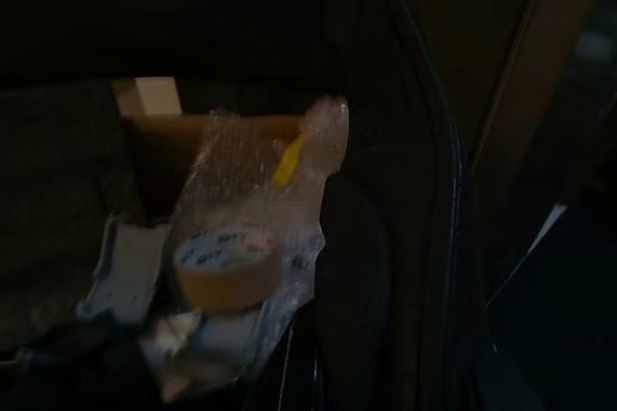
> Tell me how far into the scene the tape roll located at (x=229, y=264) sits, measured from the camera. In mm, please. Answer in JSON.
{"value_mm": 284}
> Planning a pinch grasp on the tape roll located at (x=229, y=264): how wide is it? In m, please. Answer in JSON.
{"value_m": 0.067}
